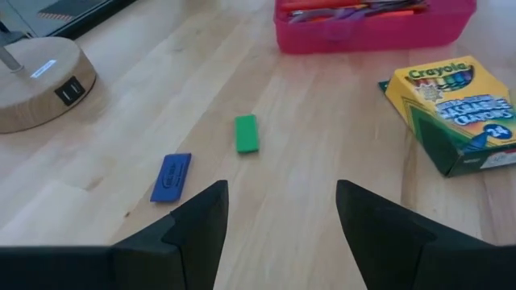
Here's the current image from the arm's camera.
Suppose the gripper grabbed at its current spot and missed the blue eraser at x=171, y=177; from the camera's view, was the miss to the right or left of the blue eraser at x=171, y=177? Right.
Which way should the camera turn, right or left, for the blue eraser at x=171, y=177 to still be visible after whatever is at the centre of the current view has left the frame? Left.
